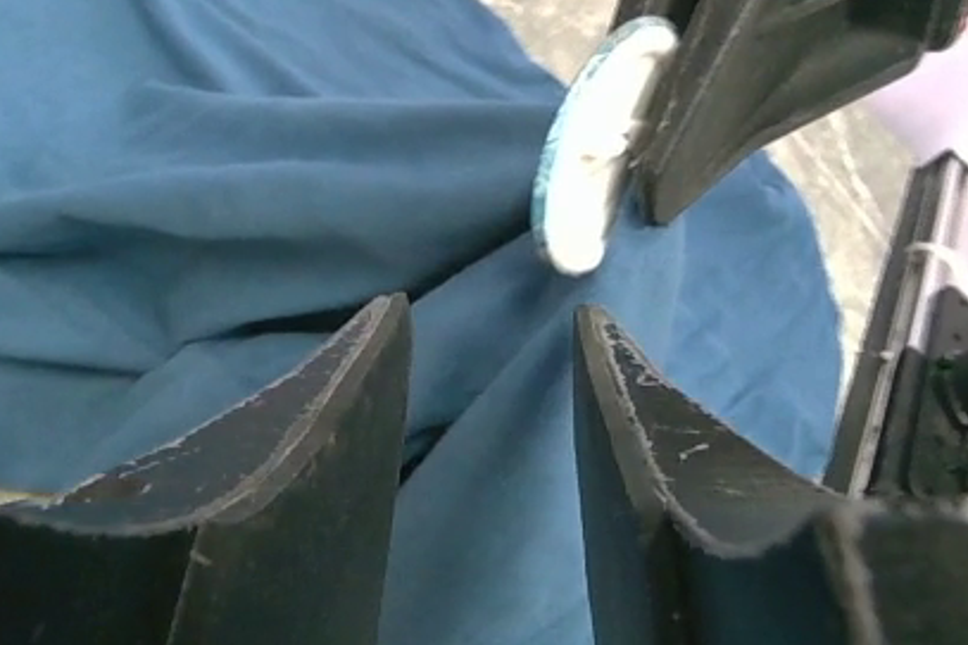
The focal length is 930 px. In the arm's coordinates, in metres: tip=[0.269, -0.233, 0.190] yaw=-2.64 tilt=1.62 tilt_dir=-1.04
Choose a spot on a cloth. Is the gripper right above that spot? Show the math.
Cloth: at (132, 98)
Where the gripper would land: (490, 324)
Offset right in the picture ~ -0.071 m
Offset up in the picture ~ 0.177 m
Picture right, in the arm's axes = (cos(yaw), sin(yaw)) = (cos(-2.64), sin(-2.64)) = (-0.877, -0.481)
Picture up, in the arm's axes = (-sin(yaw), cos(yaw)) = (0.481, -0.877)
Move = offset right * picture right + offset up * picture up = -0.071 * (-0.877, -0.481) + 0.177 * (0.481, -0.877) = (0.147, -0.121) m
Target = tip + move = (0.269, -0.233) + (0.147, -0.121) = (0.416, -0.354) m
Length of the move = sqrt(0.147**2 + (-0.121)**2) = 0.190 m
Lined up (within 0.02 m)? 0.190 >= 0.02, so no
